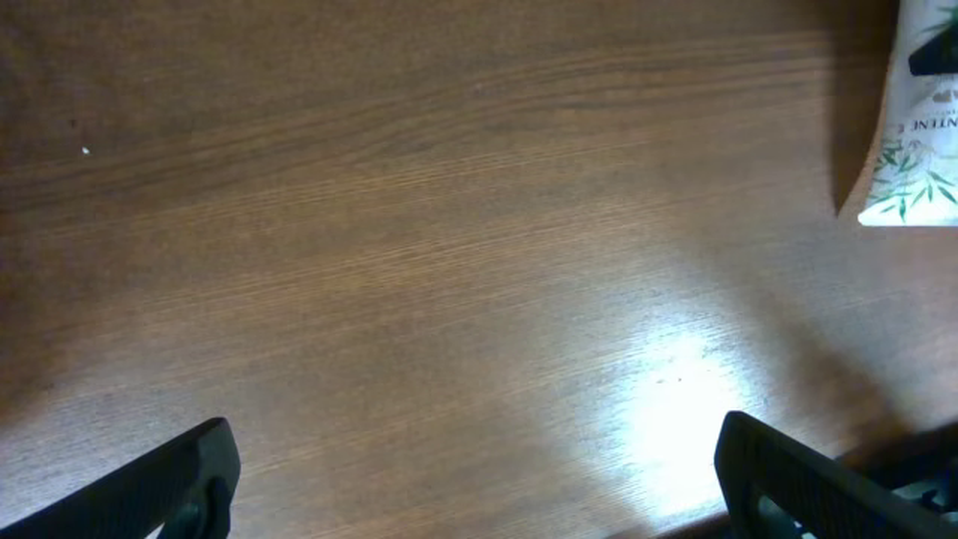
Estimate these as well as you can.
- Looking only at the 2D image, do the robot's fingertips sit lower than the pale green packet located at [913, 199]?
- Yes.
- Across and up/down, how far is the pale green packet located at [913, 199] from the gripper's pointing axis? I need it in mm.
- The gripper should go 312 millimetres to the right and 34 millimetres down.
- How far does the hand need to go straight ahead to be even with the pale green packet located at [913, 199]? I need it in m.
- Close to 0.264 metres.
